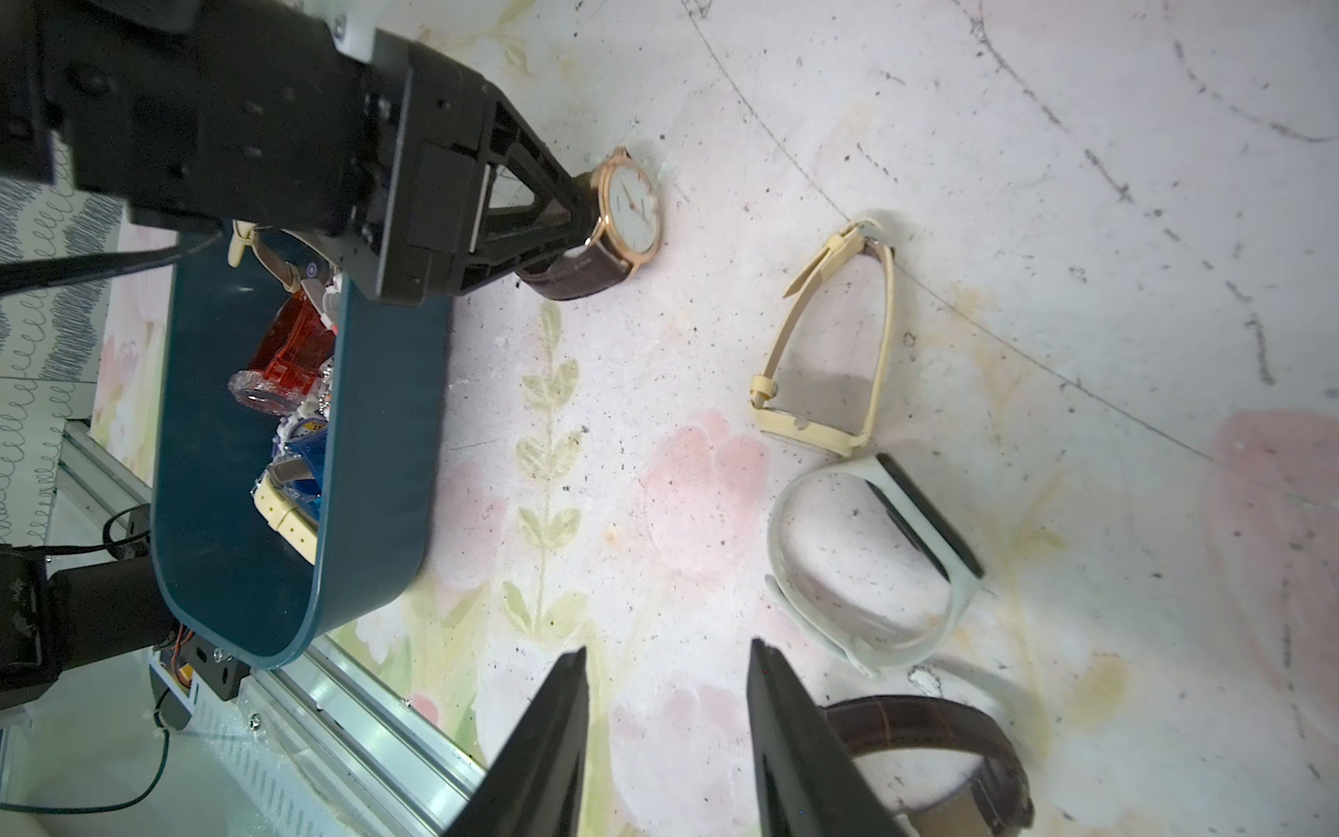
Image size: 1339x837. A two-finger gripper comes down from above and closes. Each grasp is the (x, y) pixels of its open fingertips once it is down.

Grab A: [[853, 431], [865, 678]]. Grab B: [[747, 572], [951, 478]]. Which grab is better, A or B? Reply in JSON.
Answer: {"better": "B", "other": "blocked"}

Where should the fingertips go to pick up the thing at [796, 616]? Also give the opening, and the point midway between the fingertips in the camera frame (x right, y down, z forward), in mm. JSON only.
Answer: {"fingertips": [[743, 525], [1013, 599]], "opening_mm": 90, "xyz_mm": [72, 50, 168]}

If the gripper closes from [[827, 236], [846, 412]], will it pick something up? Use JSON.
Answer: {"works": false, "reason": "finger_hits_object"}

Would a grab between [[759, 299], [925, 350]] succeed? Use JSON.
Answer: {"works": true}

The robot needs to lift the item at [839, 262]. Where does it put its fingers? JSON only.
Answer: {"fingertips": [[751, 321], [926, 354]]}

